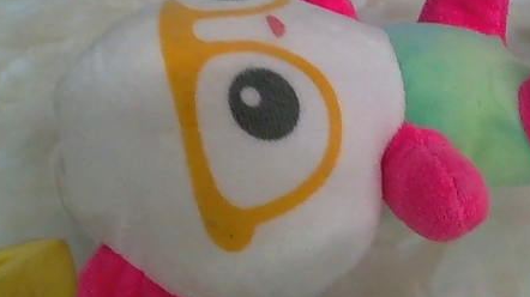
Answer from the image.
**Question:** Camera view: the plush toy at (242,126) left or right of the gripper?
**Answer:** That's left.

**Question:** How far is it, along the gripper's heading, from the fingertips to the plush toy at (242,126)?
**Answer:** 0.039 m.

